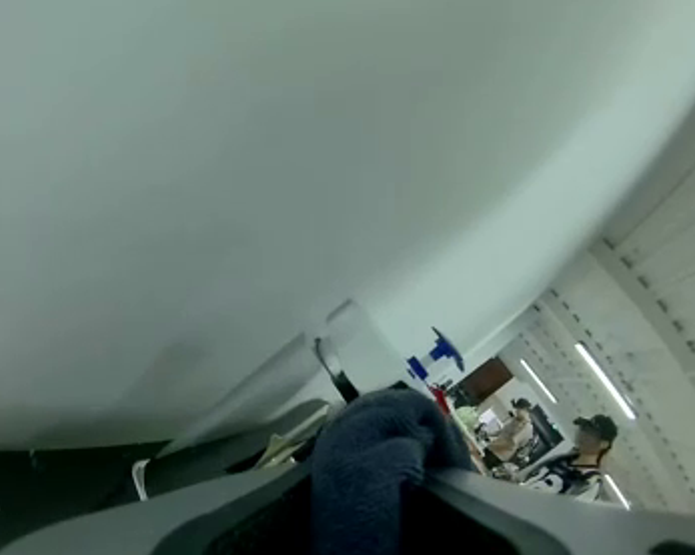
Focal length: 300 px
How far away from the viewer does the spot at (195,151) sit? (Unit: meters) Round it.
Approx. 0.09m
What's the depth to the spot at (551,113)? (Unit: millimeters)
Approx. 201mm
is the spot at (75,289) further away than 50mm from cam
Yes
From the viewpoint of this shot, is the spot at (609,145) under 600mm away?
Yes
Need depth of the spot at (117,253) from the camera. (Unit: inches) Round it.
Approx. 4in
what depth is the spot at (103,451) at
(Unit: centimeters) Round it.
Approx. 13cm
